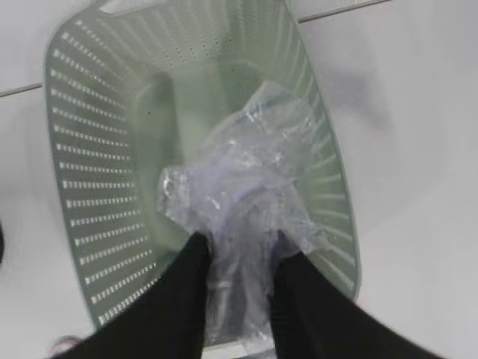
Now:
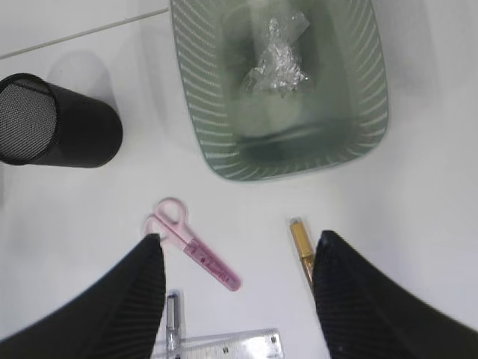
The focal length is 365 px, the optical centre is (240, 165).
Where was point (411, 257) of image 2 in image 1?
out of view
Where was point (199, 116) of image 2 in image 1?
[94, 250]
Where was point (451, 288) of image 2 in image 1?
out of view
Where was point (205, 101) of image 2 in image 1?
[106, 218]
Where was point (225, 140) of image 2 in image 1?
[139, 266]
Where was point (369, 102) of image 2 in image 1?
[328, 220]
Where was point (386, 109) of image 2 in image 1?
[355, 256]
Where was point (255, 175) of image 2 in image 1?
hidden
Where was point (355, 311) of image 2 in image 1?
on the gripper
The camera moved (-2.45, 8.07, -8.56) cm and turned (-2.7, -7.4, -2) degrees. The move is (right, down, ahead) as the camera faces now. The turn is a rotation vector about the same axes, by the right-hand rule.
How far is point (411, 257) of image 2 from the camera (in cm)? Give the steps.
Same point in image 1: out of view, so can't triangulate
Depth by eye ≈ 34.3 cm
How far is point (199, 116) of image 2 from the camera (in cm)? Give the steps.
Same point in image 1: (94, 250)
Lens distortion: small
Corrected for the turn = (94, 250) rotated by (2.7, 7.4, 2) degrees = (145, 225)
Disparity in y = 225 − 116 = 109 px
Pixels from centre = 225 − 165 = 60 px
Depth = (focal length × move down − pixels from centre × move ahead) / disparity = (365 × 8.07 − 60 × (-8.56)) / 109 = (2945.55 − (-513.6)) / 109 = 3459.15 / 109 = 31.7 cm
